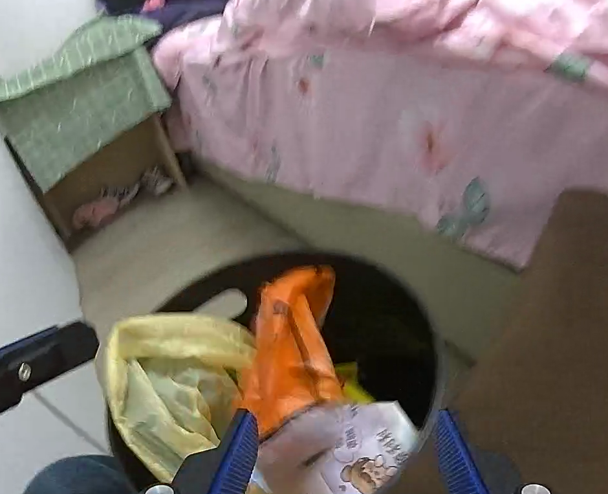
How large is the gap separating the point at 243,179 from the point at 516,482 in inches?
48.00

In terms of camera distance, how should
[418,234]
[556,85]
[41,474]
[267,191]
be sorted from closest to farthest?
1. [41,474]
2. [556,85]
3. [418,234]
4. [267,191]

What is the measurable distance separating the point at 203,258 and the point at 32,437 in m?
0.828

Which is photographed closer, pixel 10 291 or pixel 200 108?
pixel 10 291

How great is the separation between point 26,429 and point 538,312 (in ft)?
2.106

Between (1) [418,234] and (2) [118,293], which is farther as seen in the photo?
(2) [118,293]

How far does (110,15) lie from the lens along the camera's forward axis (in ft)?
4.437

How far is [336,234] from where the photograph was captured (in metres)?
0.901

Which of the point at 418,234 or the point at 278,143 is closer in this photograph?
the point at 418,234

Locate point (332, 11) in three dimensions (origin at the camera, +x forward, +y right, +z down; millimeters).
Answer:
(493, 29, -334)

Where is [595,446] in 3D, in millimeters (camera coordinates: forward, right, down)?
(121, 124, 80)

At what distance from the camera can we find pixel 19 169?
3.956 ft

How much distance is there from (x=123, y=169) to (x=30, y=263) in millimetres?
911

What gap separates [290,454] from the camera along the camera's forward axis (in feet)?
0.639

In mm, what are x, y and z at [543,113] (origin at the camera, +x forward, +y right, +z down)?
(345, 239, -149)

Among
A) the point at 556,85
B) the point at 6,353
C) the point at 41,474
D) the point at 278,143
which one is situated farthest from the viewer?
the point at 278,143

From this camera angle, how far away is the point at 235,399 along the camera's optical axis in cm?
26.5

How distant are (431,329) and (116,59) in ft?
4.777

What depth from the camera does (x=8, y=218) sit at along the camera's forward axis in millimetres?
876

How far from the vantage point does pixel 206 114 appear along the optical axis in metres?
1.234

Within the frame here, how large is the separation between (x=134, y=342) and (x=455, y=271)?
19.23 inches

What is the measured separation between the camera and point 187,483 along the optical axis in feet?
0.253

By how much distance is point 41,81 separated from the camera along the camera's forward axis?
3.577 ft
